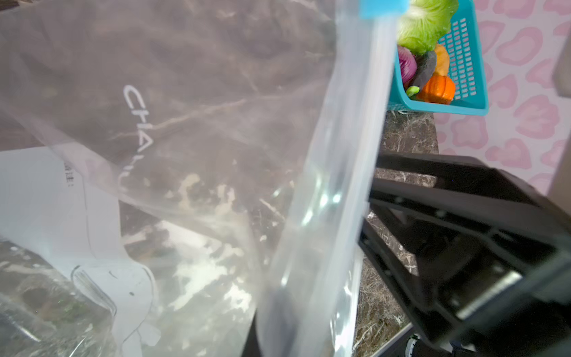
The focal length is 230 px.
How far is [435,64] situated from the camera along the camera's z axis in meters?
0.488

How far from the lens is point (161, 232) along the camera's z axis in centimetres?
24.4

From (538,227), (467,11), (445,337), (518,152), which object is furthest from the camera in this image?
(518,152)

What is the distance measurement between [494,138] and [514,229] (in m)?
0.679

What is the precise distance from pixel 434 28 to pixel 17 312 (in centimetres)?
67.9

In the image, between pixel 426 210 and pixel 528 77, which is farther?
pixel 528 77

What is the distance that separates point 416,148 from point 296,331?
582 mm

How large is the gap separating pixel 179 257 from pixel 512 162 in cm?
73.6

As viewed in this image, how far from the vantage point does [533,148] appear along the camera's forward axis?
54.2cm

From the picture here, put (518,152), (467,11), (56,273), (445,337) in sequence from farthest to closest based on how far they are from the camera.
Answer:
(518,152) → (467,11) → (56,273) → (445,337)

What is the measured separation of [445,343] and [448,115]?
2.335ft

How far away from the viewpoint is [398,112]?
52.2 centimetres

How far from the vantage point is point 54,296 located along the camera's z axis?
19.6 centimetres

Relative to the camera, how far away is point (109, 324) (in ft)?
0.709

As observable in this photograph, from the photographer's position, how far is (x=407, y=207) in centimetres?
10.3

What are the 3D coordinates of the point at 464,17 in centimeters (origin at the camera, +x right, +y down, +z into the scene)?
(40.7, -34.3, 53.2)

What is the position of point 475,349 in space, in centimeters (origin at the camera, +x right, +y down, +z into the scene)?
(8.2, 6.9, 10.7)

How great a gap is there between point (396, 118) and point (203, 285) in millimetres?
489

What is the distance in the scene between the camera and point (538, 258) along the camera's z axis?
8.1cm

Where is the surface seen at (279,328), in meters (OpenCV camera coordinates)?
(-0.002, 0.043, 0.072)

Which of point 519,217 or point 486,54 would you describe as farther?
point 486,54

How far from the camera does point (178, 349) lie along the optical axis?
0.247m

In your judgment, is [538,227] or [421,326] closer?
[538,227]
